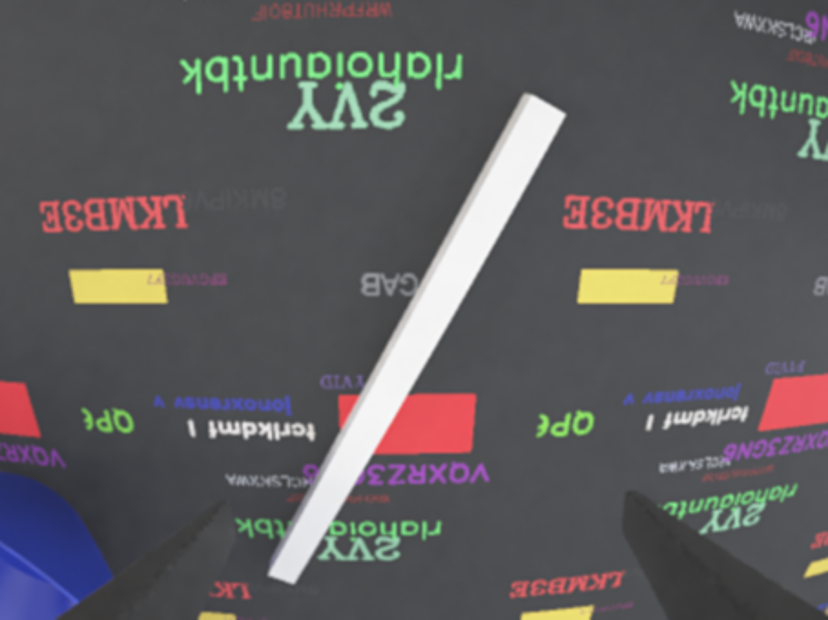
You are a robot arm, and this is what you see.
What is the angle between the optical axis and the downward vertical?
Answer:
approximately 24 deg
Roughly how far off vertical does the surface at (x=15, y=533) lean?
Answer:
approximately 23 deg
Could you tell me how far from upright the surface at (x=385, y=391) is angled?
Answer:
approximately 89 deg
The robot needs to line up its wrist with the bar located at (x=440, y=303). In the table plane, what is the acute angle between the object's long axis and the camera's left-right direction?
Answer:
approximately 63 deg
